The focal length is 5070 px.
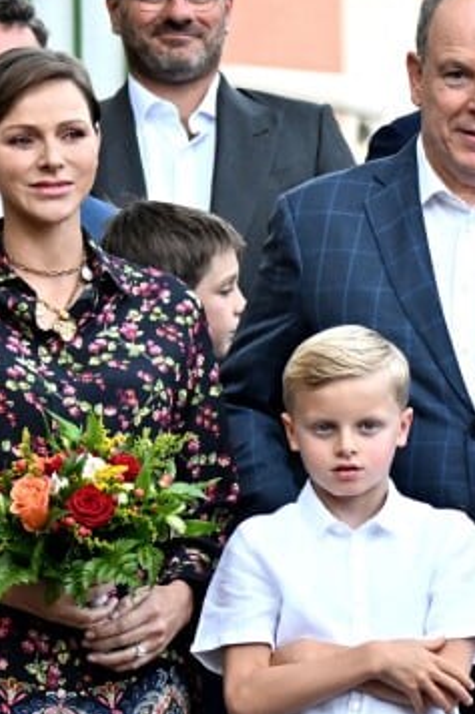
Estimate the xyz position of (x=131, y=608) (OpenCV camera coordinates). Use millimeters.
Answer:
(-177, 418, 8429)

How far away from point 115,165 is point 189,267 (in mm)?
1715

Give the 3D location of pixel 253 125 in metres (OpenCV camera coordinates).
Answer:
(0.04, -0.52, 11.50)

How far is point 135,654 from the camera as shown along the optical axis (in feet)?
27.7

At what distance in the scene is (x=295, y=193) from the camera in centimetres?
926

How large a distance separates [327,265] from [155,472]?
99 cm

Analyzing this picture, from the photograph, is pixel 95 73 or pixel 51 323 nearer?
pixel 51 323

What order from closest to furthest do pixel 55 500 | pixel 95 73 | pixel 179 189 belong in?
pixel 55 500 < pixel 179 189 < pixel 95 73

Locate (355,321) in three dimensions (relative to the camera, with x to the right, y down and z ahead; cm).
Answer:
(21, -6, 904)

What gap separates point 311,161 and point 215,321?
1.76 m

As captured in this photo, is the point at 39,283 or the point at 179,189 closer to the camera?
the point at 39,283

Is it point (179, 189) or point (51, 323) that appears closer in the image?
point (51, 323)

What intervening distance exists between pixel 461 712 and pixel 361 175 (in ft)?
3.31

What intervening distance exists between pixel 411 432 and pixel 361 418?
1.60 ft

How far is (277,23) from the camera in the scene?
232ft

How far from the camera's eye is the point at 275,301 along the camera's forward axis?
9.21 meters

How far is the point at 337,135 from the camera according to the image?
11.6 meters

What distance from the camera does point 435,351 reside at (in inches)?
353

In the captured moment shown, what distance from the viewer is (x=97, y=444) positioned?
26.6 feet

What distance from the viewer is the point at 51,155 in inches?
338

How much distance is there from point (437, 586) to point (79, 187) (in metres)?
0.92

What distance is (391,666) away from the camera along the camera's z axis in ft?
27.5

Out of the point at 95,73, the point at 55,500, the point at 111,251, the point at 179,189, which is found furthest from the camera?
the point at 95,73
